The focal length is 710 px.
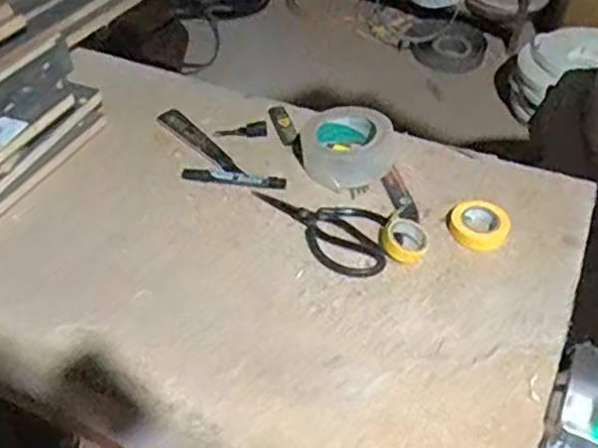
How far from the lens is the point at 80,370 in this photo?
68.5 centimetres

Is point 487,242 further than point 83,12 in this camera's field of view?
No

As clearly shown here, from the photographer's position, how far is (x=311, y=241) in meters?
0.803

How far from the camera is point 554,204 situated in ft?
2.783

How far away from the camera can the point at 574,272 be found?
0.781 meters

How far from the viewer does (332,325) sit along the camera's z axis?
72.4cm

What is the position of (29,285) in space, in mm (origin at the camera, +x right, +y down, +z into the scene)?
(-291, 67, 761)

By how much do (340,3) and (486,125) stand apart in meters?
0.750

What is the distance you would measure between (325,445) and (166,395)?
0.156 meters

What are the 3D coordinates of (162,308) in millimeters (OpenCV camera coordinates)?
(-142, 88, 735)

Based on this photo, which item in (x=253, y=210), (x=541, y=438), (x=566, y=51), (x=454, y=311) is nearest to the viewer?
(x=541, y=438)

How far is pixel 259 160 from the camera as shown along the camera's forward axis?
92.1 centimetres

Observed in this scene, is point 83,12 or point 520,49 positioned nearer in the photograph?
point 83,12

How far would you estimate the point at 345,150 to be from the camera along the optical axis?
0.907 metres

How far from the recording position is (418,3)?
2679mm

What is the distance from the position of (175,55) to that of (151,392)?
1.912m

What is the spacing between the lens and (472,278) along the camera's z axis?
0.770 m

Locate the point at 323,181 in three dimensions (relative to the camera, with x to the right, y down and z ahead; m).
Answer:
(0.030, -0.052, 0.875)

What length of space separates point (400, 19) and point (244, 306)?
7.040 feet

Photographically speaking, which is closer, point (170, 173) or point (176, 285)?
point (176, 285)

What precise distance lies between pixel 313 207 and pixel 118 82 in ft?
1.087

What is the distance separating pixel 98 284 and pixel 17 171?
0.181 meters

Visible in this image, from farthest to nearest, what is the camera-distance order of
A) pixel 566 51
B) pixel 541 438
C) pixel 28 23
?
pixel 566 51, pixel 28 23, pixel 541 438
